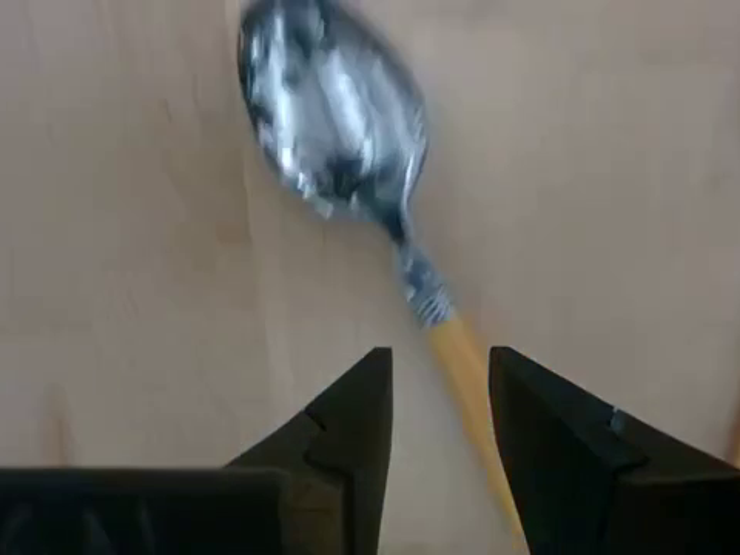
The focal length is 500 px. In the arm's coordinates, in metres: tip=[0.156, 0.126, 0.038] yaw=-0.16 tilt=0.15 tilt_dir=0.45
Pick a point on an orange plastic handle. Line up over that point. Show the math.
Orange plastic handle: at (463, 370)
Spot straight below the gripper: (410, 303)
Gap right in the picture ≈ 0.017 m
Gap up in the picture ≈ -0.023 m
Picture right, in the arm's axes = (cos(yaw), sin(yaw)) = (cos(-0.16), sin(-0.16)) = (0.987, -0.159)
Picture up, in the arm's axes = (-sin(yaw), cos(yaw)) = (0.159, 0.987)
Move = gap right * picture right + gap up * picture up = 0.017 * (0.987, -0.159) + (-0.023) * (0.159, 0.987) = (0.013, -0.025) m
New position = tip + move = (0.156, 0.126) + (0.013, -0.025) = (0.169, 0.101) m
Distance to move = sqrt(0.013^2 + (-0.025)^2) = 0.028 m
Lined up to begin with (within 0.02 m)? 0.028 >= 0.02, so no
